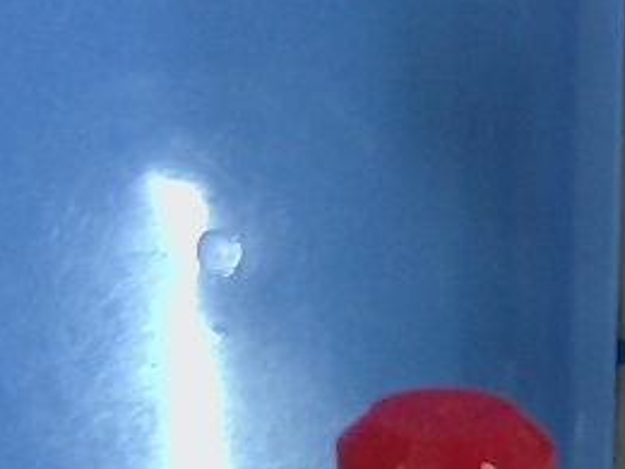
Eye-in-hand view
Is point (x=292, y=212) less than 80 centimetres away from where the picture was taken? (yes/no)
Yes
What's the camera depth reading for point (x=597, y=188), in cm?
35.4
Compute the depth of point (x=570, y=325) in camera coordinates. Report lengths in cm.
36.5
Quick one: depth of point (x=381, y=294), in cm?
38.8
Please compute the straight-line distance between point (x=292, y=212) and point (x=597, y=188). Report lengths in cm.
10.3
Please tell me the depth of point (x=106, y=145) as seen from the camera. Report lengths in cm.
38.3
Range to point (x=453, y=107), in cm?
37.7
